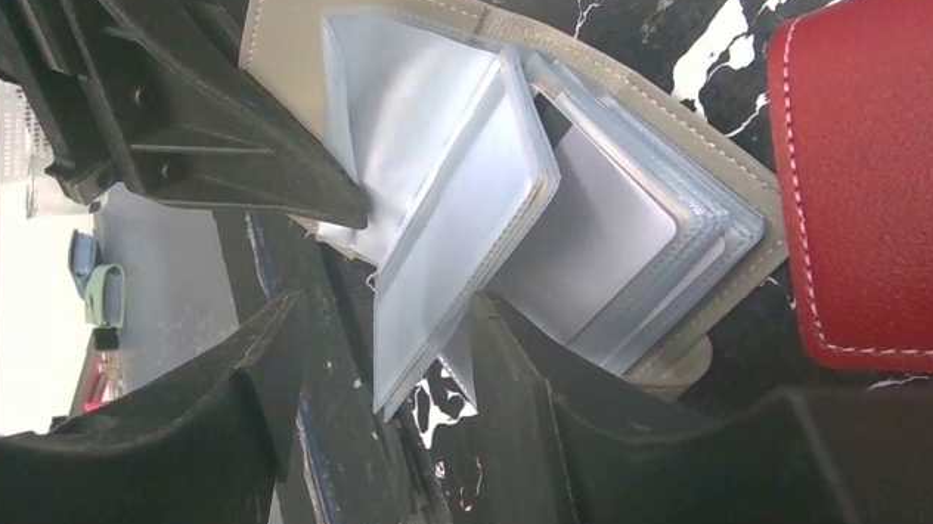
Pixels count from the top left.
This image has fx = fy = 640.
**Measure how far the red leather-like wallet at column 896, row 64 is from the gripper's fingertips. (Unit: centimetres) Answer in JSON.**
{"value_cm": 11}

